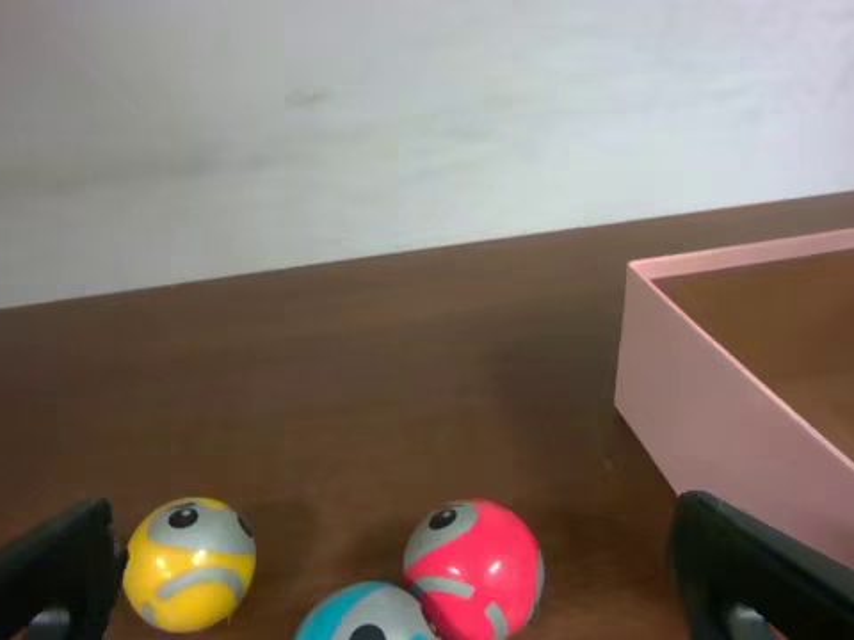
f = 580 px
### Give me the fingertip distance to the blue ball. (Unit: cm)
12.9 cm

